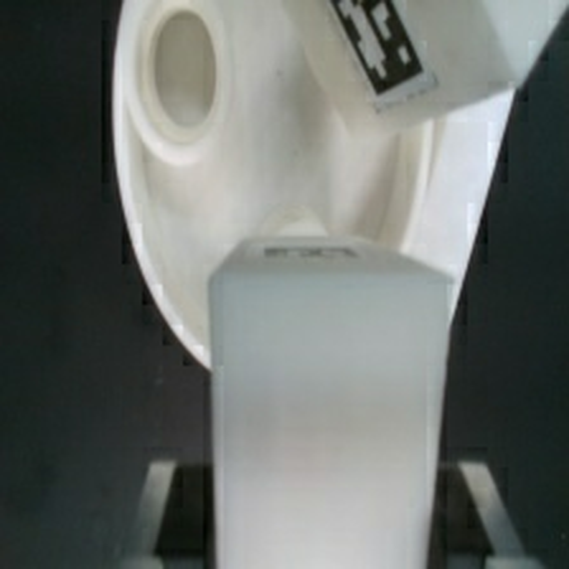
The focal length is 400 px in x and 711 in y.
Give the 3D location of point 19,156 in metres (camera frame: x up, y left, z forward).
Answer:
(0.025, 0.098, 0.147)

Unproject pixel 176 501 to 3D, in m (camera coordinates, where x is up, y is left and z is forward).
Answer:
(-0.024, 0.022, 0.078)

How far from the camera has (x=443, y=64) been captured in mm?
91

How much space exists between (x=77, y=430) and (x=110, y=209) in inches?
2.11

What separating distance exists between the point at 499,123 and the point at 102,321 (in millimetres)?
152

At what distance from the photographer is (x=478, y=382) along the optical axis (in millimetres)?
184

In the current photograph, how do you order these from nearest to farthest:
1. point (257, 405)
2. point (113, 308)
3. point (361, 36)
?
1. point (257, 405)
2. point (361, 36)
3. point (113, 308)

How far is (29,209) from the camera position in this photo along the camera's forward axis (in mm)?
150

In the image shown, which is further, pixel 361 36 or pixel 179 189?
pixel 179 189

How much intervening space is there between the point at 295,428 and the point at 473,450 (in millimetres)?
153

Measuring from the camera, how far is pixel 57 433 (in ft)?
0.533

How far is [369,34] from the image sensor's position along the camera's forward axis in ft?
0.344

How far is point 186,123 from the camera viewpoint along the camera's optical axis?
0.146m

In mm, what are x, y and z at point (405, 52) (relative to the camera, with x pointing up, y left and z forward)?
(31, -29, 99)

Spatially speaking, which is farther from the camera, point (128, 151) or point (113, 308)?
point (113, 308)

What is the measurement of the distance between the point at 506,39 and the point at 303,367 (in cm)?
5.1

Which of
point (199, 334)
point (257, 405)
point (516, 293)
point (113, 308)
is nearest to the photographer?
point (257, 405)

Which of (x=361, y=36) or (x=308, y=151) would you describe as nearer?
(x=361, y=36)

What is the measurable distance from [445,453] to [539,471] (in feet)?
0.164

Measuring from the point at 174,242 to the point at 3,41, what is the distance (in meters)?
0.071

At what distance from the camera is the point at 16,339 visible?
0.155 m

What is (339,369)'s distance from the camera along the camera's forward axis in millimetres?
65

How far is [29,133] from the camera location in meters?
0.146
